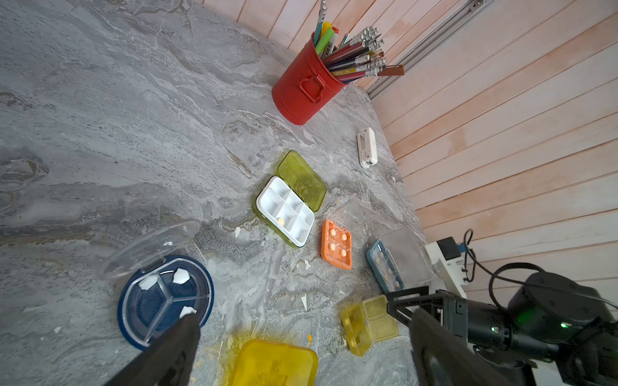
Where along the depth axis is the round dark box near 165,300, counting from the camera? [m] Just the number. 0.190
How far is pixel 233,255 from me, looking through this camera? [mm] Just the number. 256
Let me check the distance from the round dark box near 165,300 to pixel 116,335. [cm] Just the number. 3.8
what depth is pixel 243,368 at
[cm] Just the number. 22.3
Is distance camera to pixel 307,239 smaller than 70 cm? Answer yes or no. yes
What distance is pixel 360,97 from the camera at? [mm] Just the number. 711
